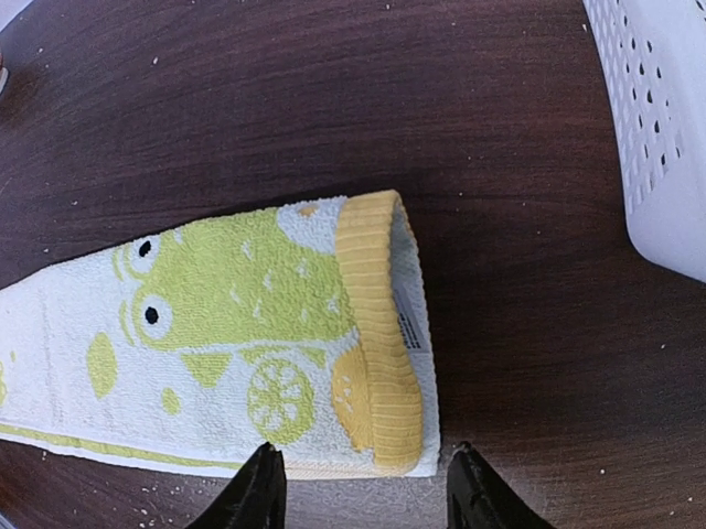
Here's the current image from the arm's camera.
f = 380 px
* **the spot at pixel x=75, y=332 depth:** 183 mm.
* **3D distance between the spot at pixel x=596, y=487 and the spot at pixel x=75, y=332:** 292 mm.
* **depth at the spot at pixel x=597, y=201:** 136 mm.
* **measured distance the spot at pixel x=669, y=376 to the spot at pixel x=382, y=133:** 170 mm.
* **the spot at pixel x=596, y=487 distance from viewpoint:** 120 mm.
* **the spot at pixel x=669, y=376 range from camera:** 119 mm.
* **the spot at pixel x=642, y=419 camera distance:** 120 mm.
